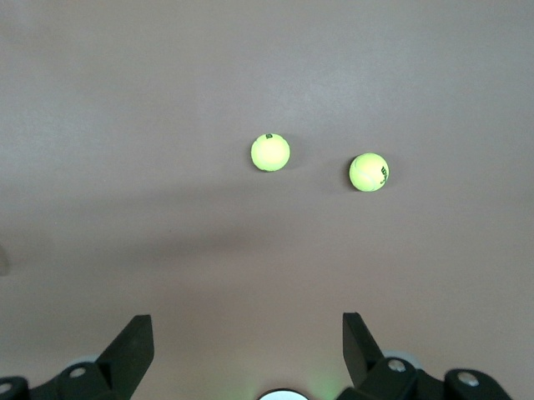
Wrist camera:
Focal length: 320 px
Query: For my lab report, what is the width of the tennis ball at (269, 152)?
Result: About 0.066 metres.
